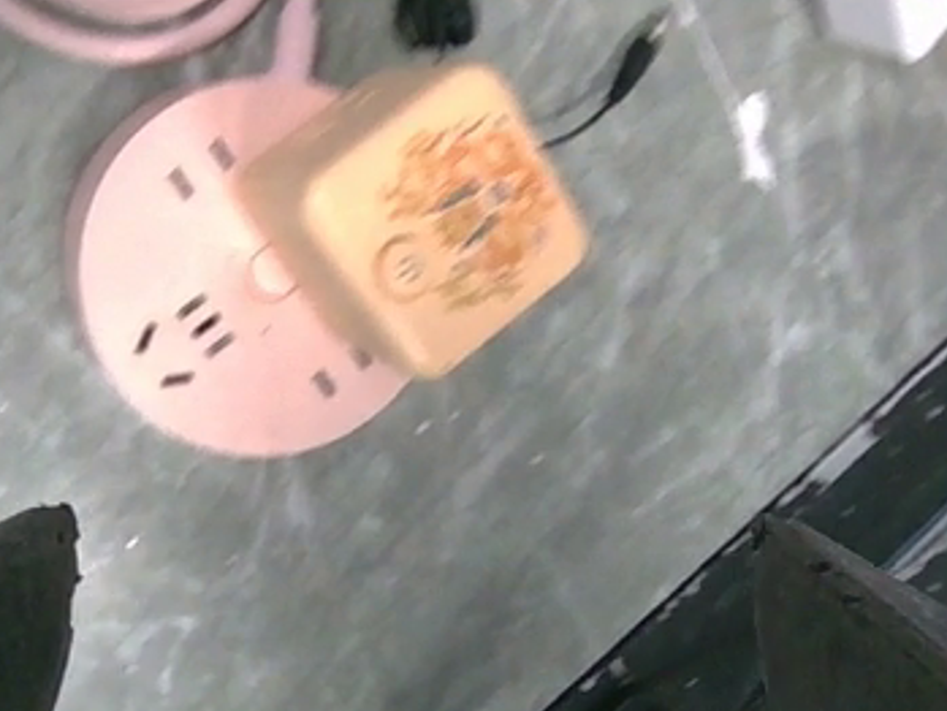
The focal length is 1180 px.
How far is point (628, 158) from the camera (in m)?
0.382
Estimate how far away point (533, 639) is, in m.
0.412
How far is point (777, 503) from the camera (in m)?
0.445
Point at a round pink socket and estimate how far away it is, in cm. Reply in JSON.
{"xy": [226, 359], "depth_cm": 31.0}
